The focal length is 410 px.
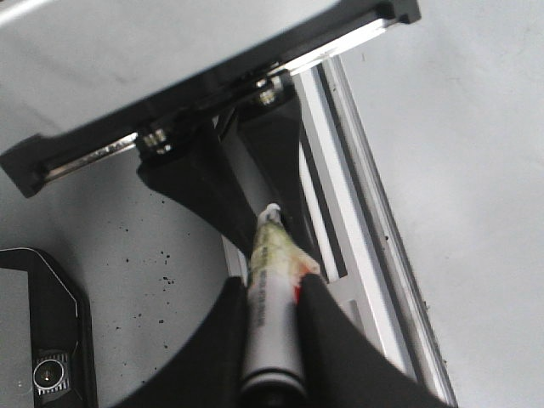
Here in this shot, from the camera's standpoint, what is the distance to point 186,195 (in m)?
0.155

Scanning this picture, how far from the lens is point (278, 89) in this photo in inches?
5.36

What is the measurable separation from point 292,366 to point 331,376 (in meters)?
0.020

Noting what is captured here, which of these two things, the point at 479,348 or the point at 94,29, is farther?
the point at 479,348

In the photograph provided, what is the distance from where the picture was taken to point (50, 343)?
31.54 inches

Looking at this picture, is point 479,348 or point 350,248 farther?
point 350,248

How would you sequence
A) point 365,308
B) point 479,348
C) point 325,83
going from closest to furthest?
point 479,348 < point 365,308 < point 325,83

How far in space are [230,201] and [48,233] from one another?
3.258 feet

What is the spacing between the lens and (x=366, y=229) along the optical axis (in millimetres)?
317

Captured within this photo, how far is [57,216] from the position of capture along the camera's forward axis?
102.6 centimetres

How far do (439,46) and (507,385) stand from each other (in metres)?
0.183

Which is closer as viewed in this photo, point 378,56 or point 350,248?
point 378,56

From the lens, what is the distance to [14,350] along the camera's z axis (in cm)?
70.9

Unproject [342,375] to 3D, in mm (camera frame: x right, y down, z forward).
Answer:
(11, 30, 69)

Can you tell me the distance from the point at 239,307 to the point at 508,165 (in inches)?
6.57

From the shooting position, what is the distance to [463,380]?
0.241 meters

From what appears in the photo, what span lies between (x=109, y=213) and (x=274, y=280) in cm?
104.3

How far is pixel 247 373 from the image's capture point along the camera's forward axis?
0.086 m

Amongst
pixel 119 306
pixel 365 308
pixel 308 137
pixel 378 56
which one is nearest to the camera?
pixel 378 56

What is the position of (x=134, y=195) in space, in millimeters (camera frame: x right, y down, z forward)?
(-377, 0, 1117)

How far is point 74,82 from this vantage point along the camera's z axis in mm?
68

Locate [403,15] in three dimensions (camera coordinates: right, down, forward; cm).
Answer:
(3.9, -5.5, 12.8)

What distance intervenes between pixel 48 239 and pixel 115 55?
1070 millimetres
